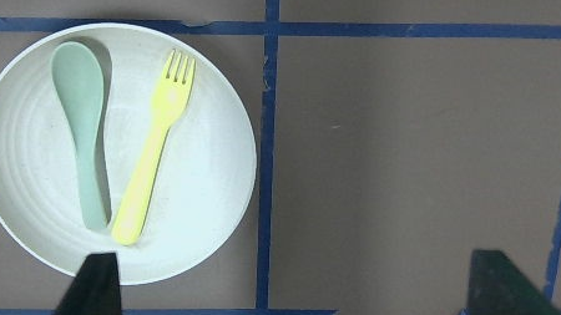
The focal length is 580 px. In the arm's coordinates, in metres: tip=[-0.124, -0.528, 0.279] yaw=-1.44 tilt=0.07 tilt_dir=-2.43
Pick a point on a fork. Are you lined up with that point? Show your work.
Fork: at (172, 90)
Going straight down, the gripper lands at: (259, 78)
Offset right in the image ≈ -0.063 m
Offset up in the image ≈ -0.006 m
Image right, in the arm's axes = (cos(yaw), sin(yaw)) = (cos(-1.44), sin(-1.44)) = (0.130, -0.991)
Image up, in the arm's axes = (-sin(yaw), cos(yaw)) = (0.991, 0.130)
Move = offset right × image right + offset up × image up = -0.063 × (0.130, -0.991) + (-0.006) × (0.991, 0.130) = (-0.014, 0.062) m
New position = tip + move = (-0.124, -0.528) + (-0.014, 0.062) = (-0.138, -0.466) m
Length of the move = √((-0.014)² + 0.062²) = 0.064 m
Lined up (within 0.02 m)? 0.064 ≥ 0.02, so no
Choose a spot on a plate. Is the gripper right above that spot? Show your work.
Plate: at (23, 143)
Going straight down, the gripper lands at: (259, 78)
Offset right in the image ≈ -0.179 m
Offset up in the image ≈ -0.047 m
Image right, in the arm's axes = (cos(yaw), sin(yaw)) = (cos(-1.44), sin(-1.44)) = (0.130, -0.991)
Image up, in the arm's axes = (-sin(yaw), cos(yaw)) = (0.991, 0.130)
Move = offset right × image right + offset up × image up = -0.179 × (0.130, -0.991) + (-0.047) × (0.991, 0.130) = (-0.070, 0.171) m
New position = tip + move = (-0.124, -0.528) + (-0.070, 0.171) = (-0.194, -0.357) m
Length of the move = √((-0.070)² + 0.171²) = 0.185 m
Lined up (within 0.02 m)? 0.185 ≥ 0.02, so no
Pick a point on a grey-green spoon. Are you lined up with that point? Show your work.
Grey-green spoon: at (79, 77)
Going straight down, the gripper lands at: (259, 78)
Offset right in the image ≈ -0.130 m
Offset up in the image ≈ 0.004 m
Image right, in the arm's axes = (cos(yaw), sin(yaw)) = (cos(-1.44), sin(-1.44)) = (0.130, -0.991)
Image up, in the arm's axes = (-sin(yaw), cos(yaw)) = (0.991, 0.130)
Move = offset right × image right + offset up × image up = -0.130 × (0.130, -0.991) + 0.004 × (0.991, 0.130) = (-0.013, 0.129) m
New position = tip + move = (-0.124, -0.528) + (-0.013, 0.129) = (-0.137, -0.399) m
Length of the move = √((-0.013)² + 0.129²) = 0.130 m
Lined up (within 0.02 m)? 0.130 ≥ 0.02, so no
